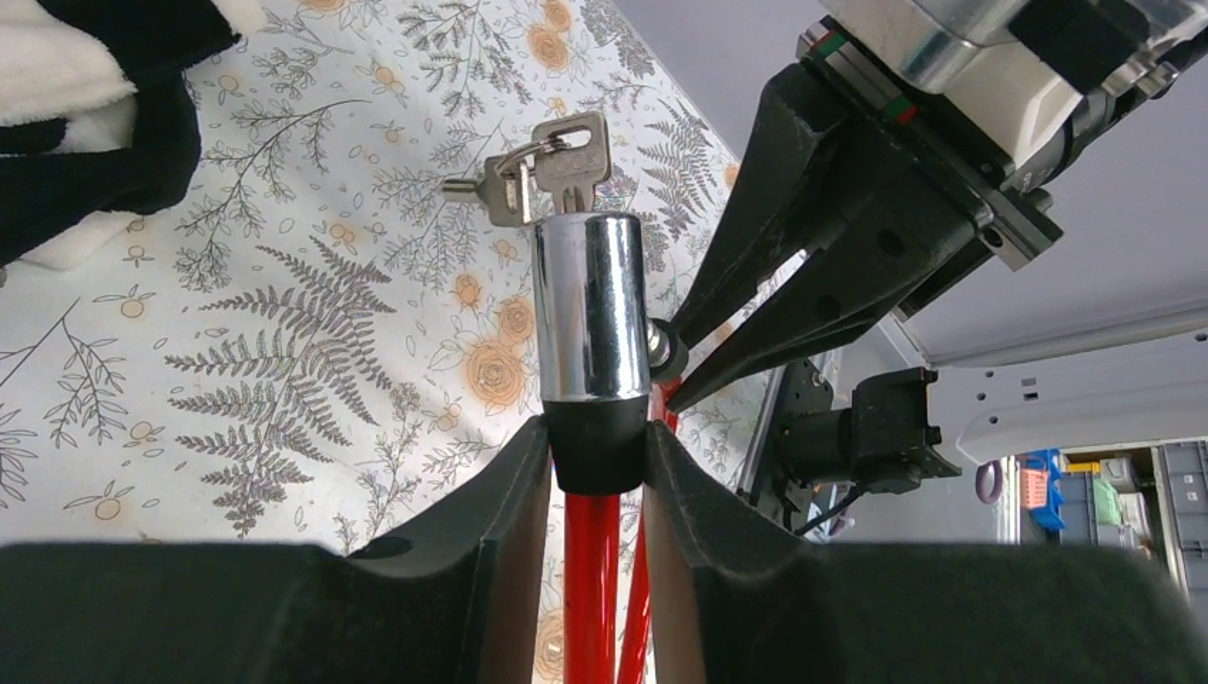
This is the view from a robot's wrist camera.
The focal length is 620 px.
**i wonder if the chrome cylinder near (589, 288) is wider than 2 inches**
No.

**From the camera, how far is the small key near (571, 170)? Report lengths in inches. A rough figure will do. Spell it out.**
Six inches.

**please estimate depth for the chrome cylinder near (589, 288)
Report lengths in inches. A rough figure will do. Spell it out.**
Five inches.

